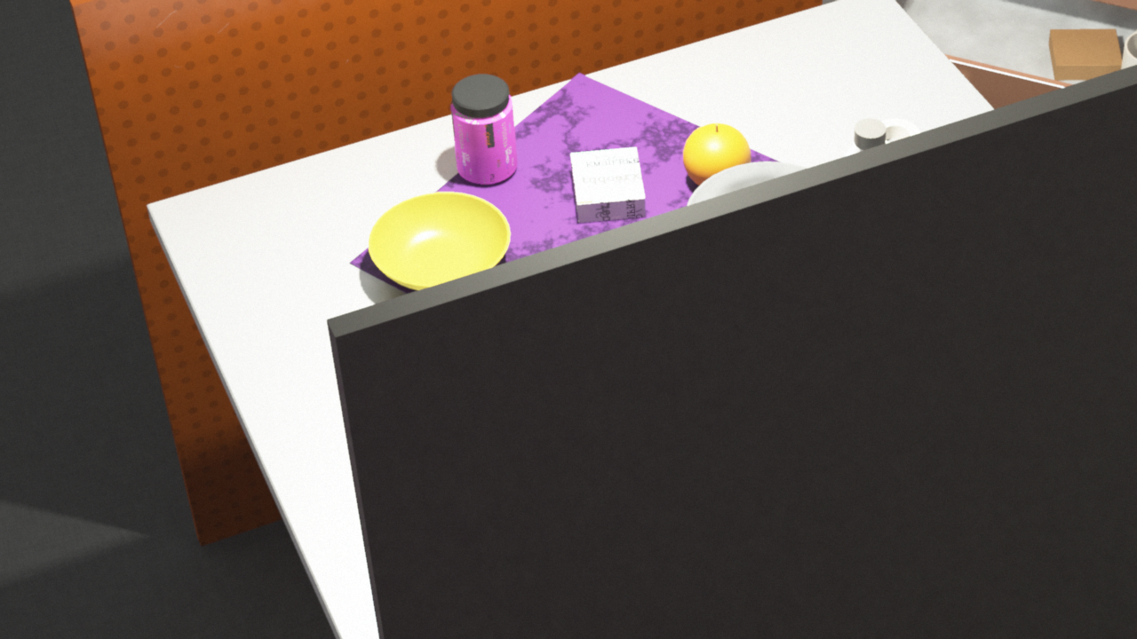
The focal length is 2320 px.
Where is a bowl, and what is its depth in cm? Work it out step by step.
Position in the image: (438, 239)
Edge pixels: (372, 257), (503, 216)
Apparent size = sqrt((503 - 372)^2 + (257 - 216)^2) = 137 px
Actual size: about 15.1 cm
Distance from the camera = focal length * actual size / apparent size = 2320 * 15.1 / 137 = 255.7 cm
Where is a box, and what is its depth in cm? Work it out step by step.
Position in the image: (608, 185)
Edge pixels: (574, 188), (641, 182)
Apparent size = sqrt((641 - 574)^2 + (188 - 182)^2) = 67 px
Actual size: about 7.5 cm
Distance from the camera = focal length * actual size / apparent size = 2320 * 7.5 / 67 = 259.7 cm
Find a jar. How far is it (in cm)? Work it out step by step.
Position in the image: (483, 129)
Edge pixels: (478, 75), (489, 183)
Apparent size = sqrt((489 - 478)^2 + (183 - 75)^2) = 109 px
Actual size: about 12.4 cm
Distance from the camera = focal length * actual size / apparent size = 2320 * 12.4 / 109 = 263.9 cm
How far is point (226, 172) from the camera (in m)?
2.883
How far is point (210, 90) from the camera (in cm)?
279.5
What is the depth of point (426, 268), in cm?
253.1
